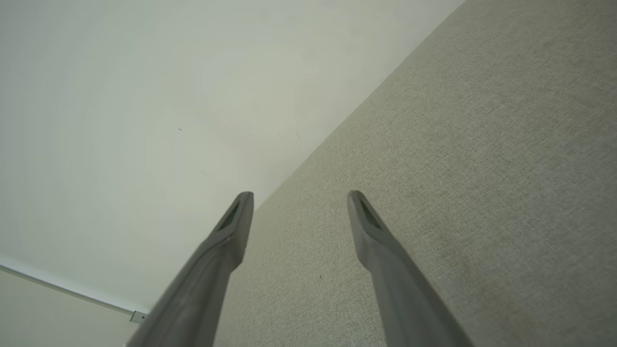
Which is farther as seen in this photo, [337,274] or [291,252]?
[291,252]

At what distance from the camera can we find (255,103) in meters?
0.57

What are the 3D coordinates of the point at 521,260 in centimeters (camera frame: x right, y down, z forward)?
(12.3, 5.1, 13.2)

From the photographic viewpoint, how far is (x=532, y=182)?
147 mm

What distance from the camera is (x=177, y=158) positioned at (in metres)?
0.63

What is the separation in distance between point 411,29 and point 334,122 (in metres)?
0.26

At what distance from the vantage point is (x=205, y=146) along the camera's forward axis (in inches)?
24.36

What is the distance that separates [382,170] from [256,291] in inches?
8.86

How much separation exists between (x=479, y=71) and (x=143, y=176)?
2.542 feet

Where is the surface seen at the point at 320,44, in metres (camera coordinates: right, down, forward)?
(0.025, -0.274, 0.506)

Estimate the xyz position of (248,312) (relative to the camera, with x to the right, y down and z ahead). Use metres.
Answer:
(-0.077, 0.179, 0.297)

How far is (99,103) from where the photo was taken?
549 millimetres

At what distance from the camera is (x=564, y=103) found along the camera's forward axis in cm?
15.6

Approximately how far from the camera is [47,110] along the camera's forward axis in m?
0.55

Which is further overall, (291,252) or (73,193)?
(73,193)

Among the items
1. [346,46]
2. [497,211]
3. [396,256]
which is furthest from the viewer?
[346,46]

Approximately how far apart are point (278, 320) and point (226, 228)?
0.21 meters

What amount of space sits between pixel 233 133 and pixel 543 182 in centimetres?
58.3

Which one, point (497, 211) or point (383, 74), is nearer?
point (497, 211)

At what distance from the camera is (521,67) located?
7.79 inches

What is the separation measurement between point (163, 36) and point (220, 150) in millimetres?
277

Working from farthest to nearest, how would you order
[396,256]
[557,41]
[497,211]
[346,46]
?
[346,46]
[557,41]
[497,211]
[396,256]

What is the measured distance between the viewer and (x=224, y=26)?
0.48 metres
